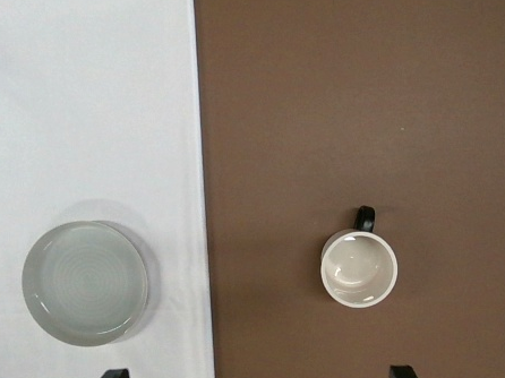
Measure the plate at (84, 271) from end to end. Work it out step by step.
Real span ~ 18.1 cm
Edges: (84, 222), (84, 345)
Span in the image = 345 - 222 = 123 px
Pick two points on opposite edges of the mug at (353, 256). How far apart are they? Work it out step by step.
Real span ~ 10.2 cm
Edges: (341, 231), (375, 303)
Span in the image = sqrt((375 - 341)**2 + (303 - 231)**2) = 80 px
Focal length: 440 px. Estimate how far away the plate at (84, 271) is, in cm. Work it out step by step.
Depth = focal length * real span / span in the image = 440 * 18.1 / 123 = 64.7 cm
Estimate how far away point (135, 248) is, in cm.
63.7
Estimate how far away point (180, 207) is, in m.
0.633
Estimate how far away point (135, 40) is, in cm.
61.8
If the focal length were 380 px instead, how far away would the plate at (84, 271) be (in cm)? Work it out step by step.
Depth = focal length * real span / span in the image = 380 * 18.1 / 123 = 55.9 cm
